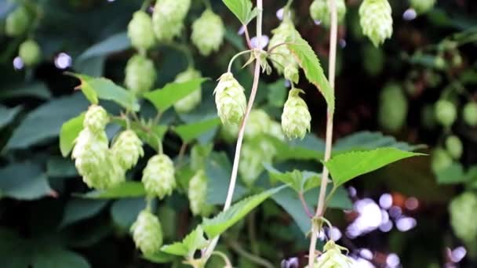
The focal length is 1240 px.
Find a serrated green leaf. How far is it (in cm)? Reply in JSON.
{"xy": [362, 162], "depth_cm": 75.6}
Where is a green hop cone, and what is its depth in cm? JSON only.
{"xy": [230, 99], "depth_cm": 72.2}
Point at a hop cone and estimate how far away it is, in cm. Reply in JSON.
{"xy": [282, 50], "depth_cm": 81.6}
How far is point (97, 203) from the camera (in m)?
1.060
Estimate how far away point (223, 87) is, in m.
0.727
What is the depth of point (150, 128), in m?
0.906
